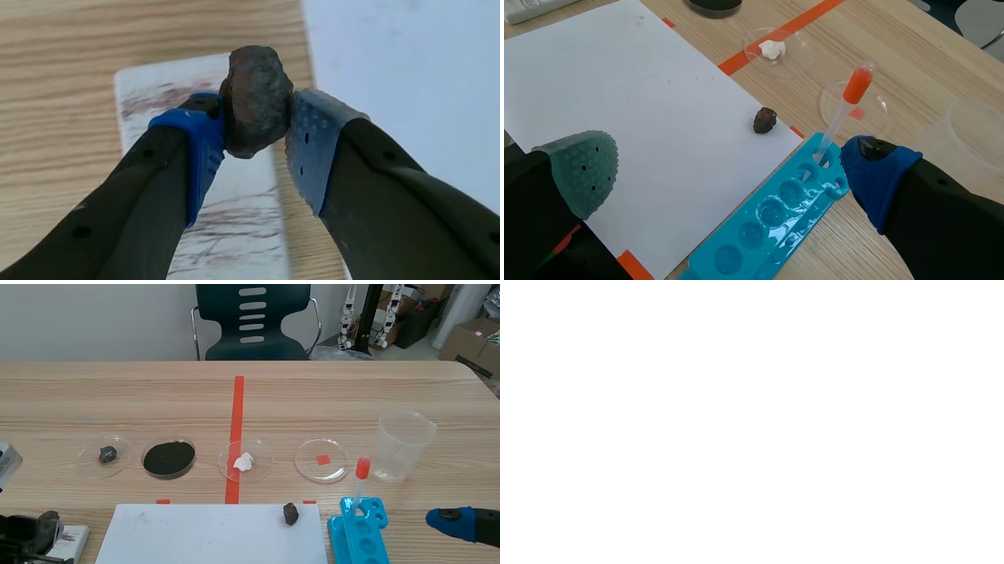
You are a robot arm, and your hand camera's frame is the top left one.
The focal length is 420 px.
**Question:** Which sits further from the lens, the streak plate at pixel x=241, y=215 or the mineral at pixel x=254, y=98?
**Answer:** the streak plate

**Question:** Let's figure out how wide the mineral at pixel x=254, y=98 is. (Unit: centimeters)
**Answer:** Approximately 2.1 cm.

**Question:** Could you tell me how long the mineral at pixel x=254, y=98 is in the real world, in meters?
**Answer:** 0.035 m or so.

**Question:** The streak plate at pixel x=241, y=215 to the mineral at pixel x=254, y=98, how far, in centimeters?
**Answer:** About 6.0 cm, straight-line.

